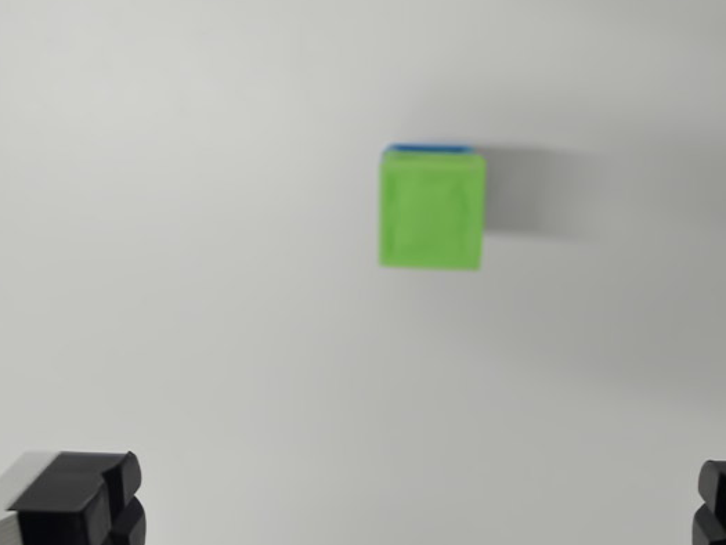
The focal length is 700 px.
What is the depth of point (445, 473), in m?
0.519
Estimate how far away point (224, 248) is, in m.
0.474
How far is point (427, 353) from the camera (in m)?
0.493
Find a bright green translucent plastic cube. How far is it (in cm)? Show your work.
Position in the image: (430, 191)
Opposite edges: (381, 209), (483, 211)
Size in pixels = √((483 − 381)² + (211 − 209)²) = 102 px
Physical size ≈ 5.2 cm
Depth = focal length × physical size ÷ size in pixels = 700 × 5.2 ÷ 102 = 35.7 cm
